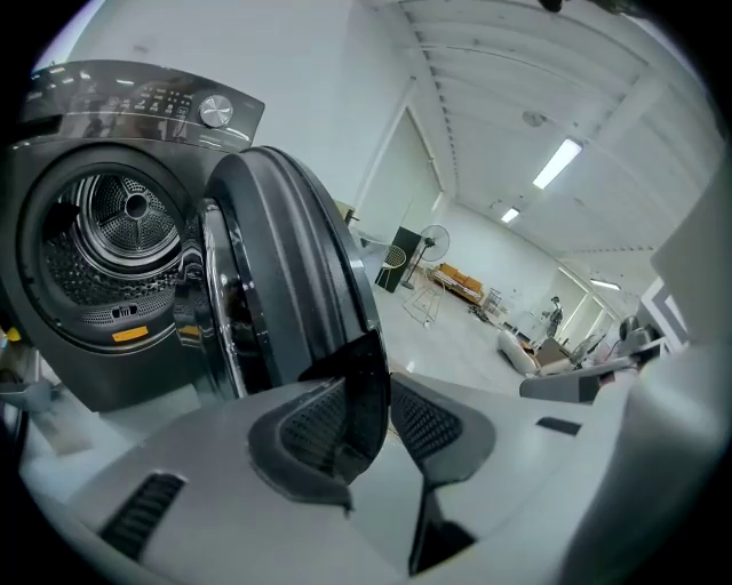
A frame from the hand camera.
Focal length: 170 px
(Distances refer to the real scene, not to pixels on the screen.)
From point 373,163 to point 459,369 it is 240.2 centimetres.
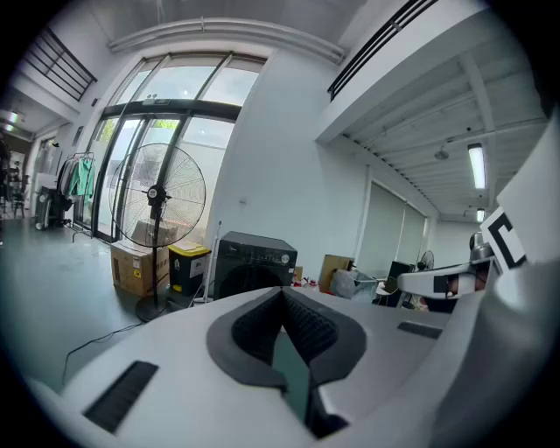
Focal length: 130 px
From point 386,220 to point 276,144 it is 268.2 centimetres.
